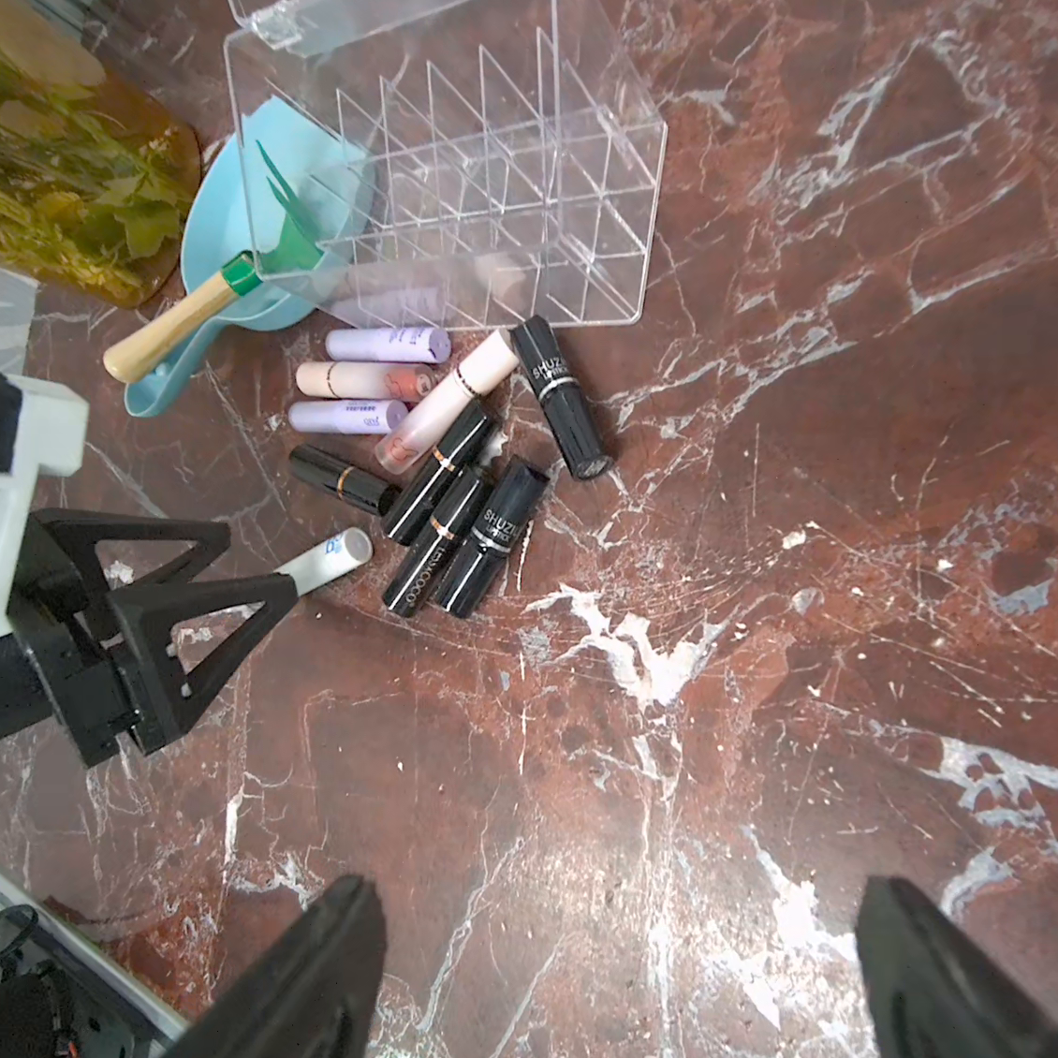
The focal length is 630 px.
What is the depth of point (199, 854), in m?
0.392
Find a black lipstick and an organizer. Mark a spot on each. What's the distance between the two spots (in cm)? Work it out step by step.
Black lipstick: at (460, 504), depth ≈ 30.3 cm
Organizer: at (478, 207), depth ≈ 33.4 cm
Gap in the image plane ≈ 14.8 cm
Depth gap = 33.4 − 30.3 = 3.1 cm
Total distance = √(gap in the image plane² + depth gap²) = √(14.8² + 3.1²) = 15.1 cm
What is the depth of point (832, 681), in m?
0.236
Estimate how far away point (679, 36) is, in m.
0.293
